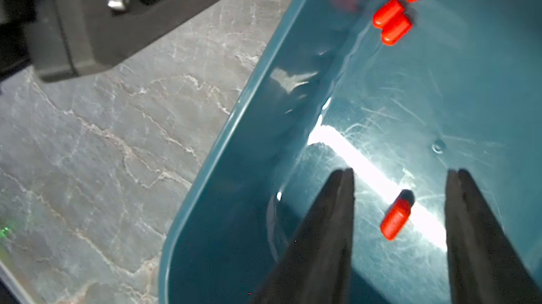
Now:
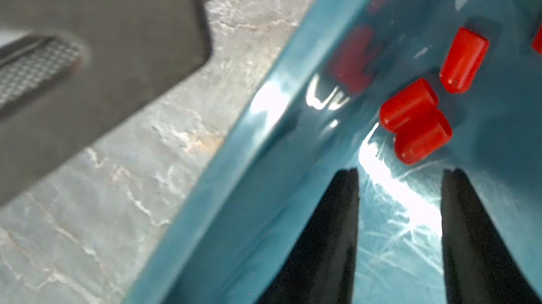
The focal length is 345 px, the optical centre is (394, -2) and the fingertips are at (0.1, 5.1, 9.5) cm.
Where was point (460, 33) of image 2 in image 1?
out of view
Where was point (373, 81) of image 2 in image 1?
[365, 1]
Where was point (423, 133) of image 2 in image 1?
[393, 24]
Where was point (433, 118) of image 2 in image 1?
[402, 17]
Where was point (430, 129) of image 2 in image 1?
[397, 21]
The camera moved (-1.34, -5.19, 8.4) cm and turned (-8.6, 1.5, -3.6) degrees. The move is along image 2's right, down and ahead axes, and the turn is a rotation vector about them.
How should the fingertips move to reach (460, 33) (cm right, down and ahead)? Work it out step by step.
Match in image 1: out of view, so can't triangulate
Depth by eye ≈ 10.1 cm
Right of the camera = (x - centre x) × depth / focal length = (460 - 394) × 10.1 / 345 = 1.9 cm
Down from the camera = (y - centre y) × depth / focal length = (33 - (-2)) × 10.1 / 345 = 1.0 cm
Offset = (right, down, depth) - fingertips = (1.9, 1.0, 10.1) - (0.1, 5.1, 9.5) = (1.8, -4.1, 0.6) cm
Between the fingers? no
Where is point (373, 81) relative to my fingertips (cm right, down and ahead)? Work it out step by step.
Match in image 1: (365, 1)
Lens distortion: small
With the camera's turn undone = (365, 1) rotated by (8.6, -1.5, 3.6) degrees = (357, -53)
Shift in y = -53 - 81 = -134 px
Pixels from centre = -53 - (-2) = -51 px
Depth = (focal length × move down - pixels from centre × move ahead) / shift = (345 × (-5.19) - (-51) × 8.4) / (-134) = (-1790.55 - (-428.4)) / (-134) = -1362.15 / (-134) = 10.2 cm
Right of the camera = (x - centre x) × depth / focal length = (373 - 394) × 10.2 / 345 = -0.6 cm
Down from the camera = (y - centre y) × depth / focal length = (81 - (-2)) × 10.2 / 345 = 2.5 cm
Offset = (right, down, depth) - fingertips = (-0.6, 2.5, 10.2) - (0.1, 5.1, 9.5) = (-0.7, -2.6, 0.7) cm
Between the fingers? no
